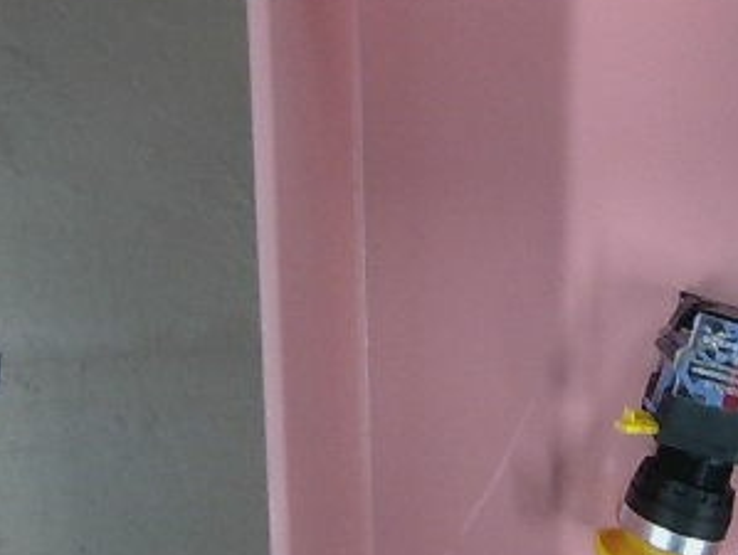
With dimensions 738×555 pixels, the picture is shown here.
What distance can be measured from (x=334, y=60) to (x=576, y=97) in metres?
0.066

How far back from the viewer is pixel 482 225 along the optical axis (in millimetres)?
313

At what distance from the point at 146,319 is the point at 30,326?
0.033 meters

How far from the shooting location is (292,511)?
23.7cm

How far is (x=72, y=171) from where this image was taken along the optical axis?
1.063 feet

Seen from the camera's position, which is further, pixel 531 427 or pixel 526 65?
pixel 531 427

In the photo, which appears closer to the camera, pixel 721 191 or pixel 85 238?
pixel 721 191

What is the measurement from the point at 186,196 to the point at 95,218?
0.086 ft

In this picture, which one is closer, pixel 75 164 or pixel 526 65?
pixel 526 65

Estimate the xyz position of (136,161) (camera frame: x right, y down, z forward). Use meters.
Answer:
(-0.063, -0.032, 0.322)

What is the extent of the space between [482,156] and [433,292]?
0.132 feet

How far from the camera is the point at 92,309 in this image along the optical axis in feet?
1.090

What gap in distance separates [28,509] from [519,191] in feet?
0.556

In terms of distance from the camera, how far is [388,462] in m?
0.330

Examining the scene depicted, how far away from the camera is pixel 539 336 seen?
31.8 cm

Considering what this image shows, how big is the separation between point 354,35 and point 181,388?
111 millimetres

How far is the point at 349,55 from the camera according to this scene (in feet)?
0.995

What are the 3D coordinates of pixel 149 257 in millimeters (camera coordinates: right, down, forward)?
(-60, -6, 327)

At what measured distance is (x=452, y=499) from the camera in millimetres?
331

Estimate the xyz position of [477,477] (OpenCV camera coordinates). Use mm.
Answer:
(31, 57, 329)

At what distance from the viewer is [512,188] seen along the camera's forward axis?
0.310m
